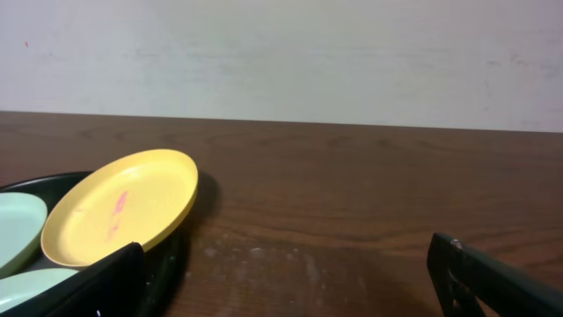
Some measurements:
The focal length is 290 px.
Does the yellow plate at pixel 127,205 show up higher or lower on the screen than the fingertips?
In the image, the yellow plate at pixel 127,205 appears higher than the fingertips.
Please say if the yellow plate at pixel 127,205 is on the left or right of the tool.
The yellow plate at pixel 127,205? left.
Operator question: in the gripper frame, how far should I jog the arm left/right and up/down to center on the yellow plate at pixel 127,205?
Move 19.5cm to the left and 13.5cm down.
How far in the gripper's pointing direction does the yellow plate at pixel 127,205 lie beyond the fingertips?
Around 23.1cm to go.
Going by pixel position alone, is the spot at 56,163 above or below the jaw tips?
The spot at 56,163 appears above the jaw tips in the photo.
